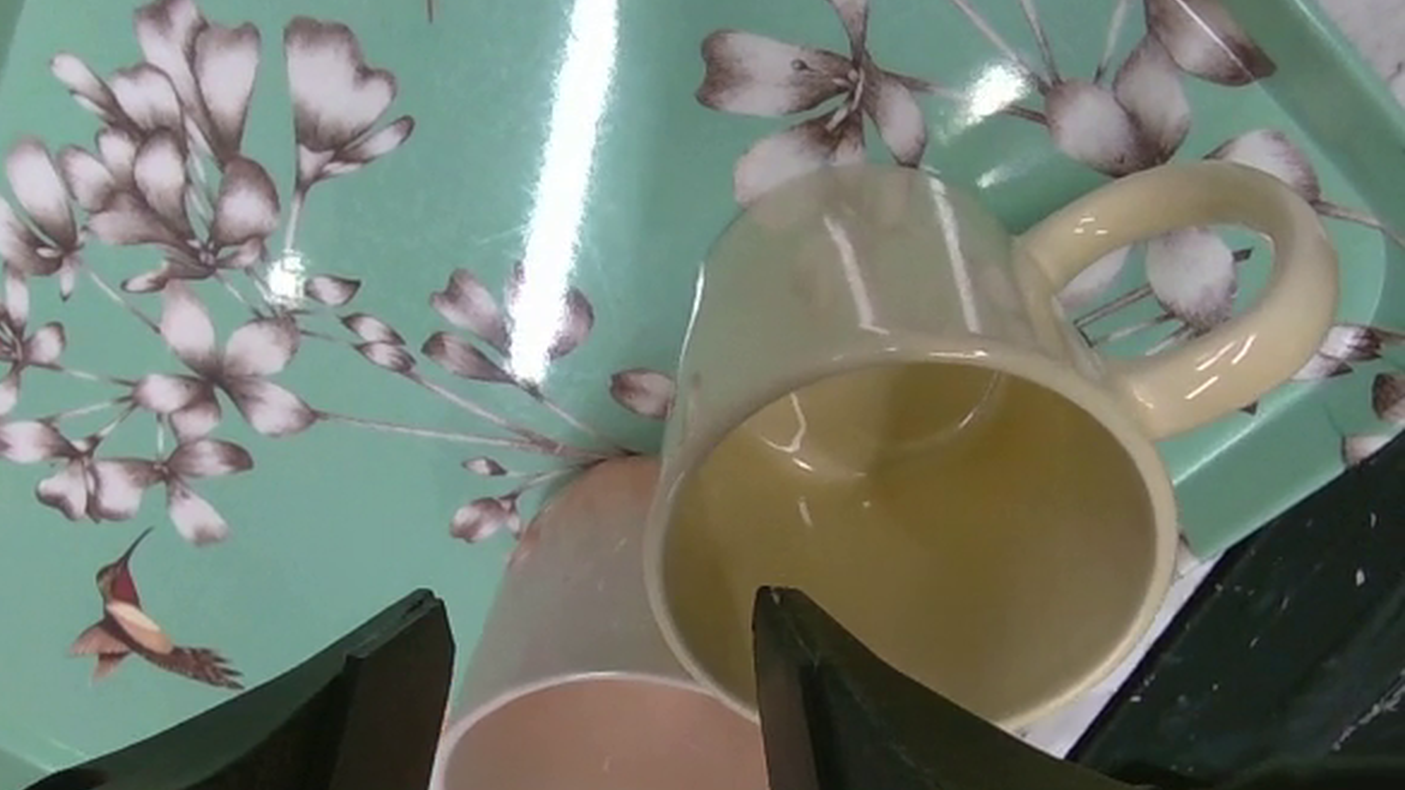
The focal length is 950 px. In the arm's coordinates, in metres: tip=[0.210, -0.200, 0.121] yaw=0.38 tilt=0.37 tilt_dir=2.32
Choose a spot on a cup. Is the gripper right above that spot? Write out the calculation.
Cup: at (901, 443)
Going straight down, the gripper lands at: (668, 362)
Gap right in the image ≈ 0.058 m
Gap up in the image ≈ -0.012 m
Image right, in the arm's axes = (cos(yaw), sin(yaw)) = (cos(0.38), sin(0.38)) = (0.929, 0.371)
Image up, in the arm's axes = (-sin(yaw), cos(yaw)) = (-0.371, 0.929)
Move = gap right × image right + gap up × image up = 0.058 × (0.929, 0.371) + (-0.012) × (-0.371, 0.929) = (0.058, 0.010) m
Target = tip + move = (0.210, -0.200) + (0.058, 0.010) = (0.268, -0.190) m
Distance to move = √(0.058² + 0.010²) = 0.059 m
Lined up (within 0.02 m)? 0.059 ≥ 0.02, so no
